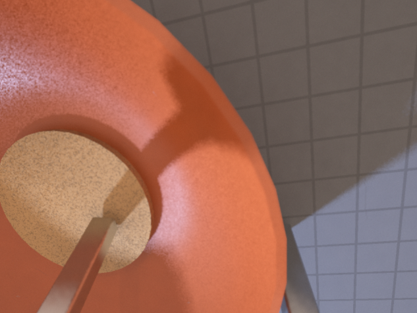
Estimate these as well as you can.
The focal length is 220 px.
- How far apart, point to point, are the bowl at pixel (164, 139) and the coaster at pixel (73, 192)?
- 5.9 cm.
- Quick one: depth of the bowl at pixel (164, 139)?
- 9.8 cm.
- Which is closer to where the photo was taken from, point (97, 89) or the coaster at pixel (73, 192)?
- Point (97, 89).
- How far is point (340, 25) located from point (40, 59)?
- 11.5 cm.
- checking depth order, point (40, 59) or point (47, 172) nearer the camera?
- Point (40, 59).
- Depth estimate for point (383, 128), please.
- 9.4 cm.
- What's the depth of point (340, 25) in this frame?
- 8.4 cm.
